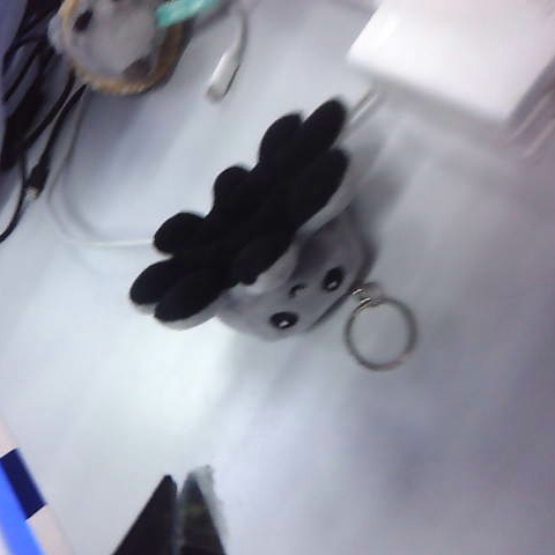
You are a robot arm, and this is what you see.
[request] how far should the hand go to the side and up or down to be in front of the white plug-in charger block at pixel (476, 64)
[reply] 79 mm to the right and 54 mm up
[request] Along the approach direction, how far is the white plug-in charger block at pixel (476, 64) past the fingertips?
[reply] 102 mm
